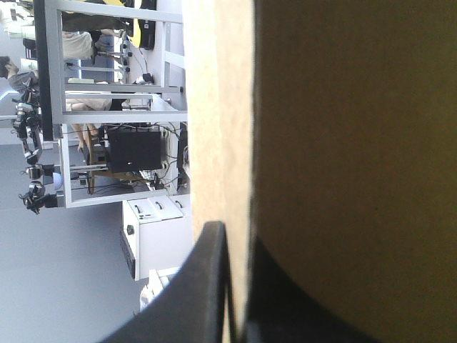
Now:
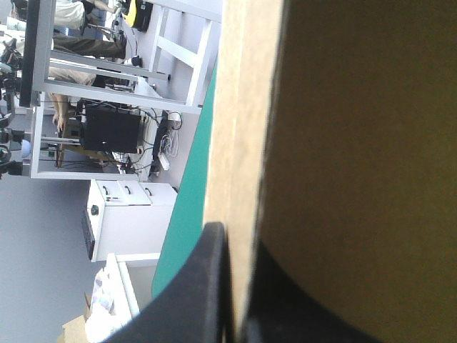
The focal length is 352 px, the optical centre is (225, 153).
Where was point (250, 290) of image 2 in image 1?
on the gripper
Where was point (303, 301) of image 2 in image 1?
on the gripper
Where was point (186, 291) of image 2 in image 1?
on the gripper
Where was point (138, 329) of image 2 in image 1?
on the gripper
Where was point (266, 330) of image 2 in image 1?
on the gripper
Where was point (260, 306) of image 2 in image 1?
on the gripper
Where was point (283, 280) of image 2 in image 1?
on the gripper
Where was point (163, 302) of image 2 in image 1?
on the gripper
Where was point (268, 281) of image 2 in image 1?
on the gripper
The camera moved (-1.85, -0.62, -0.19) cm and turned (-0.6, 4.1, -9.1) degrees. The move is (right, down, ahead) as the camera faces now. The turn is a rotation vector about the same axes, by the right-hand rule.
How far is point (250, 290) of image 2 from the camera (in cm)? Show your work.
Same point in image 1: it moves with the camera, so can't triangulate
Estimated depth: about 7.6 cm
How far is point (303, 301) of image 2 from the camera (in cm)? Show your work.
Same point in image 1: it moves with the camera, so can't triangulate
Estimated depth: about 7.1 cm
